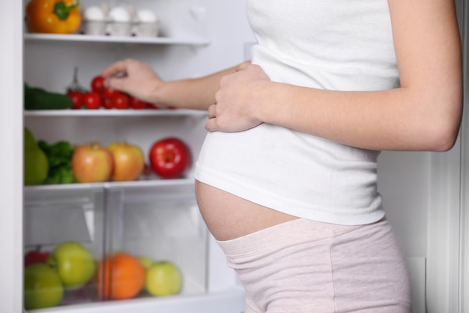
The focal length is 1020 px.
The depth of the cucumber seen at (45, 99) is 172 cm.
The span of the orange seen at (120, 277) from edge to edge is 8 cm.
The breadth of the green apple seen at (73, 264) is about 8 cm.
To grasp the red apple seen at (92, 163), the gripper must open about 7 cm.
